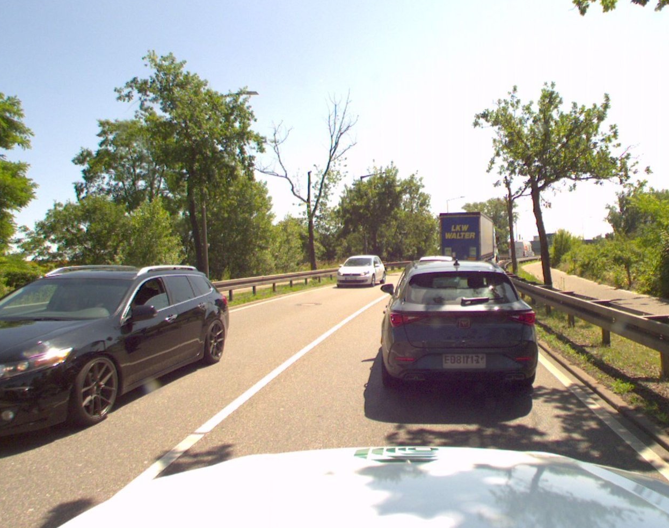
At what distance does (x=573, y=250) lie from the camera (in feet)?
94.8

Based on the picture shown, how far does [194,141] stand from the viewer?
53.9 feet

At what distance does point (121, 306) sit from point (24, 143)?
891 inches

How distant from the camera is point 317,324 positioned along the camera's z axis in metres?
11.7

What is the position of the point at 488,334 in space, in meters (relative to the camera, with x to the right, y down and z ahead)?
(1.52, 0.68, 4.96)

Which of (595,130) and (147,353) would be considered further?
(595,130)

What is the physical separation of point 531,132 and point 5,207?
20523mm

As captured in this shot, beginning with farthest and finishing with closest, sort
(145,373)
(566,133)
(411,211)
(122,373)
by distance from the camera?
(411,211) → (566,133) → (145,373) → (122,373)

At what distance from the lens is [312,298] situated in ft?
61.0

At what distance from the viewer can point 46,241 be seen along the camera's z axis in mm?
32235

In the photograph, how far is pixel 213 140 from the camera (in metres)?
16.4

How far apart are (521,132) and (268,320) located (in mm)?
8347

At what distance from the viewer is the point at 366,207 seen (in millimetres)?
38671

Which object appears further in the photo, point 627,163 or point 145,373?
point 627,163

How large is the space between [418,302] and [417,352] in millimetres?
485

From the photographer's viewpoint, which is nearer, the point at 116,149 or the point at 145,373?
the point at 145,373

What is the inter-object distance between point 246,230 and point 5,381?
25950mm

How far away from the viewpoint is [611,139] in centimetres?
1531

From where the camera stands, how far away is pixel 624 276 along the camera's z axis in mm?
16569

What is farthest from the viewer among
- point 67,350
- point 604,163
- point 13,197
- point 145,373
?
point 13,197

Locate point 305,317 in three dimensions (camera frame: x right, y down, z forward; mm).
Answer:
(-636, 1302, 13046)

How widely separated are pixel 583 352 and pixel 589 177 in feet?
33.4

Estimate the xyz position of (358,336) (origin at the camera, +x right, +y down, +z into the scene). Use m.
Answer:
(0.51, 1.33, 9.71)
